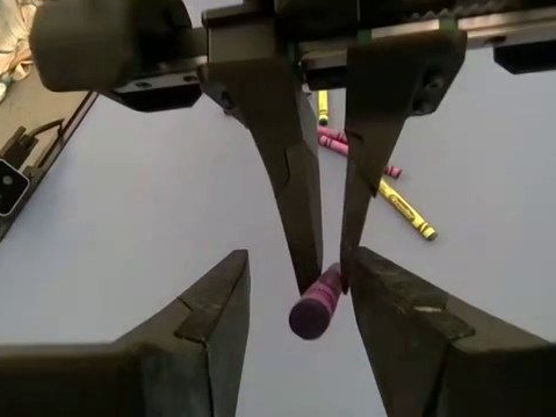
[INFO] nearest to cam (the point at 231,19|the point at 491,251): point at 231,19
[INFO] Euclidean the point at 231,19–the point at 456,390 (metres): 0.11
[INFO] more remote of the point at 456,390 and the point at 229,208: point at 229,208
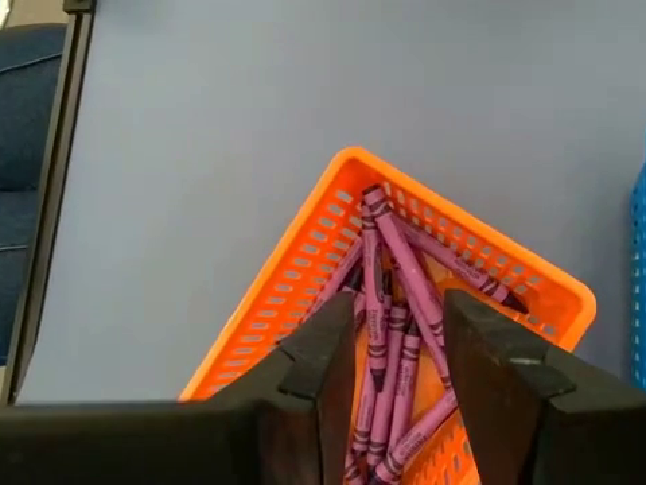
[INFO] Euclidean the point at 393,243–the point at 191,82 (metres): 0.17
[INFO] more remote of the point at 393,243 and the point at 242,112: point at 242,112
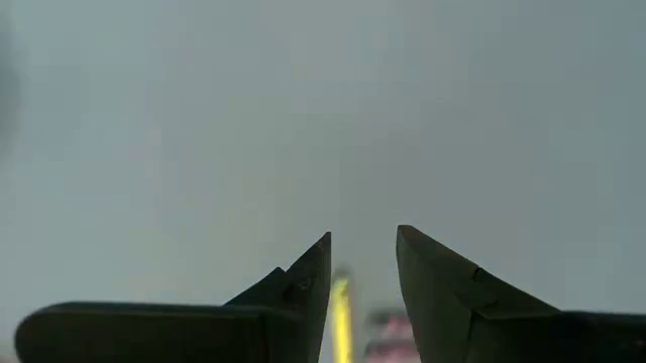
[INFO] Euclidean the point at 558,131–the point at 595,157 (metres): 0.02
[INFO] more remote of the point at 64,131 and the point at 533,17: point at 64,131
